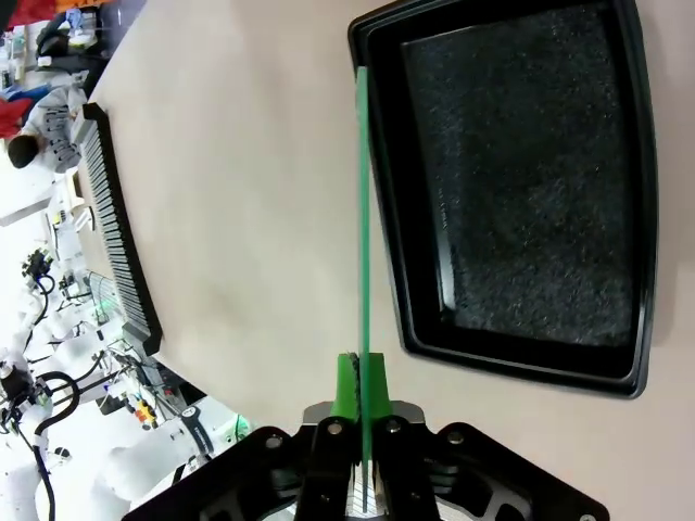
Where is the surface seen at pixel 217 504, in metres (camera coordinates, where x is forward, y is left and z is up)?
(0.079, 0.032, -0.057)

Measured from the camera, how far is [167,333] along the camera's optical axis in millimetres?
658

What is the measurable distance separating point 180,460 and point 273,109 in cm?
84.9

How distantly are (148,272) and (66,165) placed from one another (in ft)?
6.392

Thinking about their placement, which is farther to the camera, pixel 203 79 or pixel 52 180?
pixel 52 180

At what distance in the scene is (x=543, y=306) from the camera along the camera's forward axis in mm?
178

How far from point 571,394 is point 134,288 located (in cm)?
70.0

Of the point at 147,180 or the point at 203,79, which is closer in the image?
the point at 203,79

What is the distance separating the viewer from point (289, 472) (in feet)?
0.307

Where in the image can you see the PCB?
(363, 216)

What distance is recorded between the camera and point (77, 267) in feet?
7.751

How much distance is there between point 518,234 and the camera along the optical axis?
0.177 m

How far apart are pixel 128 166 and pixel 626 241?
0.650 meters

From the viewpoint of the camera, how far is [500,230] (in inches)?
7.22

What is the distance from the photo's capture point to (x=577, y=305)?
0.541 ft

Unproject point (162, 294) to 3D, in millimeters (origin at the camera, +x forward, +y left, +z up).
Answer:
(604, 314, -44)

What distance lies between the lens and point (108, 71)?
20.54 inches

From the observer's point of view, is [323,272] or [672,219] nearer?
[672,219]
